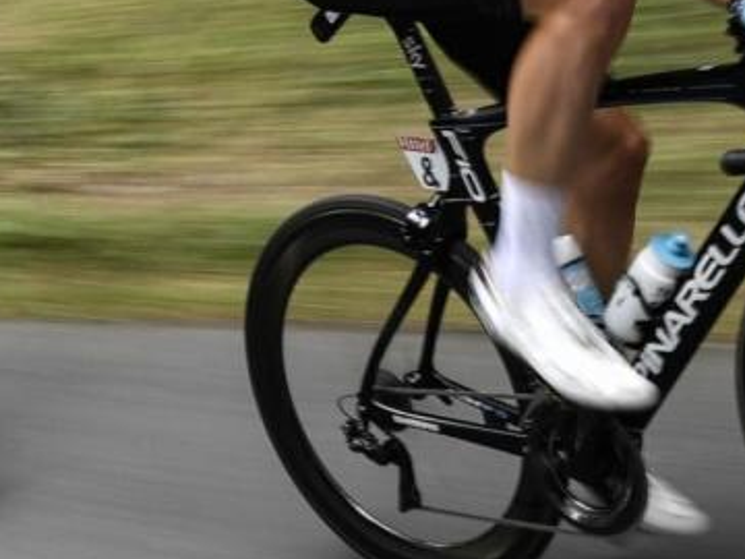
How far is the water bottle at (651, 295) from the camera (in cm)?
329.7
